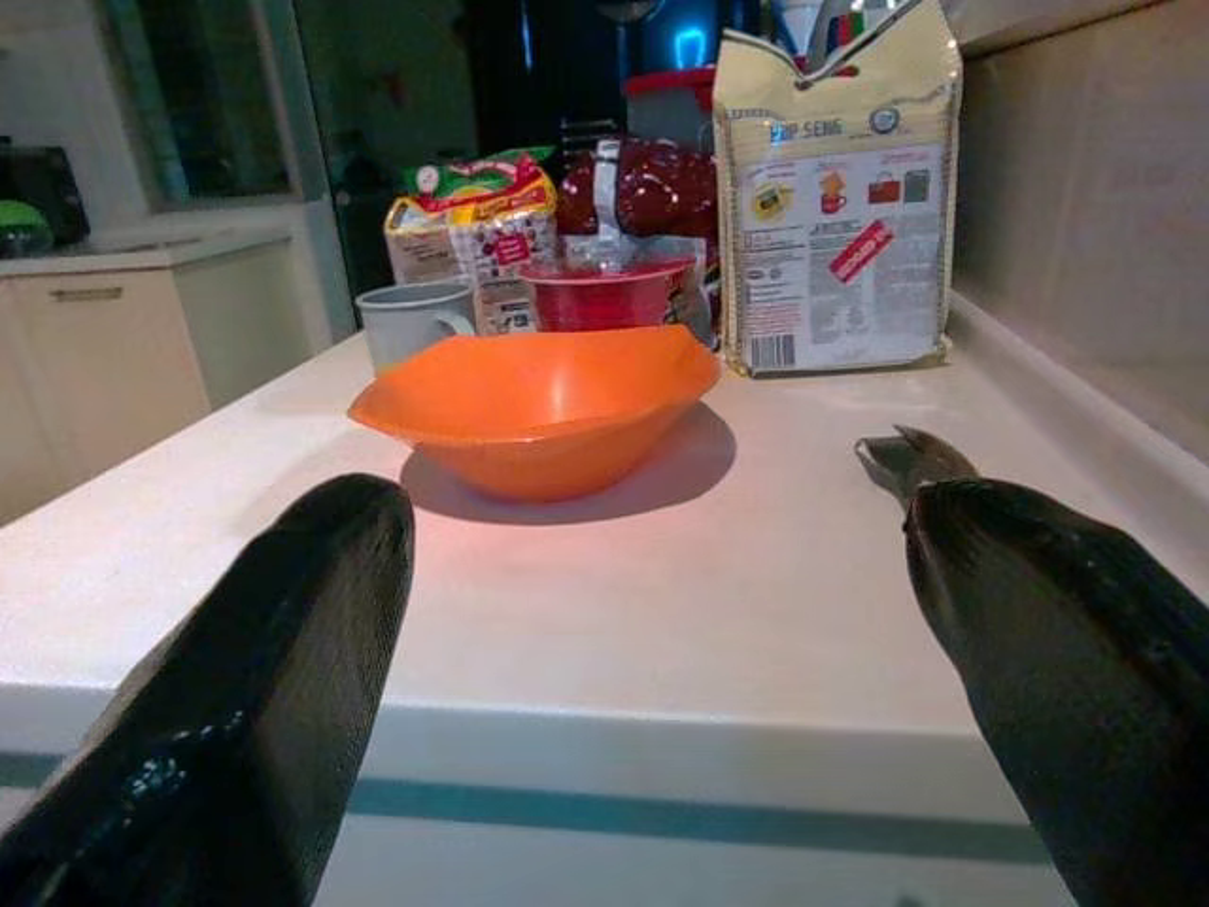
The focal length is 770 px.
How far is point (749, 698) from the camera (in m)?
0.237
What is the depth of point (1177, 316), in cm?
29.6
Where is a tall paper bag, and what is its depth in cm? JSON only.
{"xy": [832, 199], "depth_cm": 48.8}
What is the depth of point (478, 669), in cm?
26.1
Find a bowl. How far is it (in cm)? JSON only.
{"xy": [539, 405], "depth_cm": 46.0}
